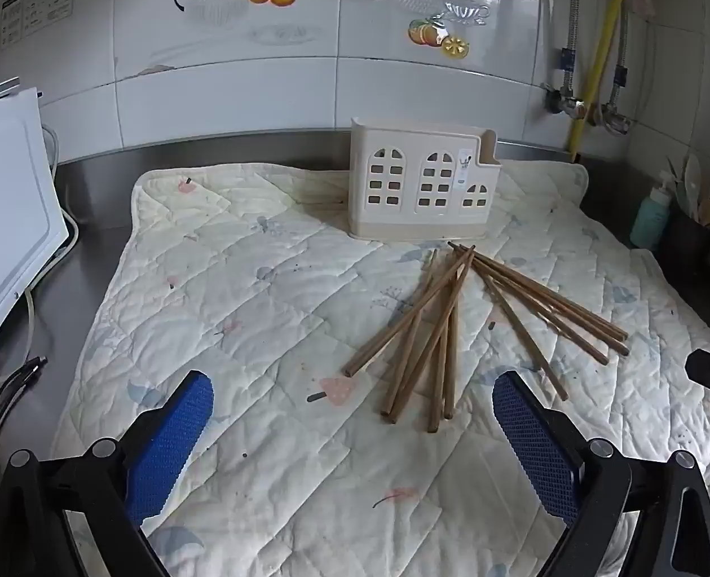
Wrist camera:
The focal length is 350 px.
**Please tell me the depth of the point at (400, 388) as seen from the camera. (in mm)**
About 254 millimeters

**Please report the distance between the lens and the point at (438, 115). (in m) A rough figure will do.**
About 0.48 meters

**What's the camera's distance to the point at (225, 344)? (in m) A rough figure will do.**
About 0.28 meters

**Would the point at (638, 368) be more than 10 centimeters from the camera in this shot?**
Yes

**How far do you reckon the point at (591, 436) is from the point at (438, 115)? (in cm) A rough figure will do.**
About 47 centimeters

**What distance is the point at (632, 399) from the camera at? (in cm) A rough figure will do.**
About 23 centimeters

